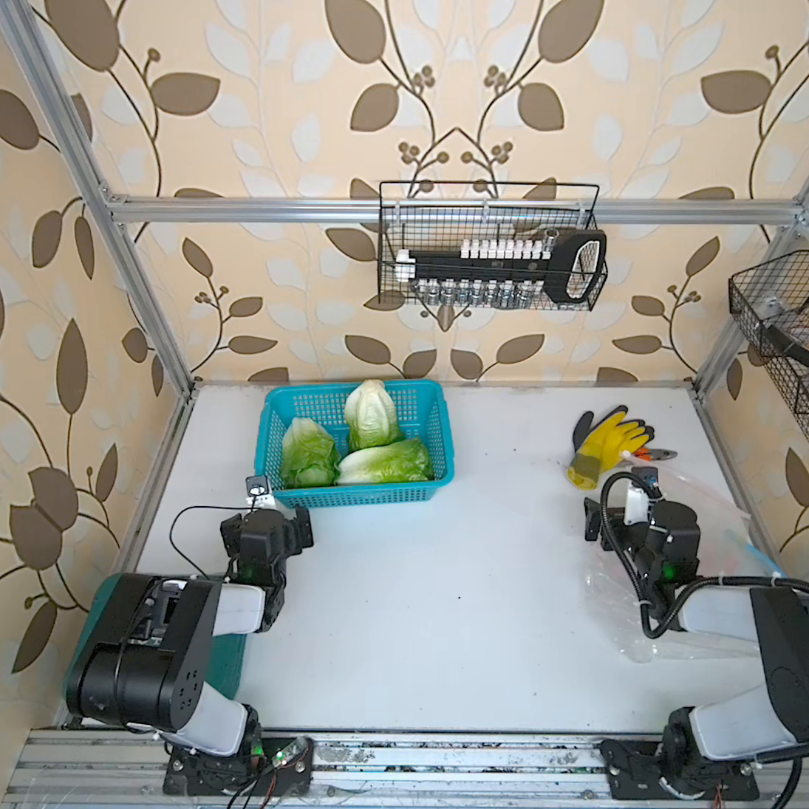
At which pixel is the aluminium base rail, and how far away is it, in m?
(456, 792), 0.747 m
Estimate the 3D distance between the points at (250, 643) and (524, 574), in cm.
46.5
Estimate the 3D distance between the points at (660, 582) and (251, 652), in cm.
62.5
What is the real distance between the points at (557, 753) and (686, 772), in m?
0.165
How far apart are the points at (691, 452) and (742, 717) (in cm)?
62.9
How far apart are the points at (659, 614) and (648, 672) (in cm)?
19.3
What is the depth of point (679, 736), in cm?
66.6
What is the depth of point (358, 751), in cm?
77.2
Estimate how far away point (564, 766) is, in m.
0.761
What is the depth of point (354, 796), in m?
0.736
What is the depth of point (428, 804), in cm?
72.8
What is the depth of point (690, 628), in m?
0.657
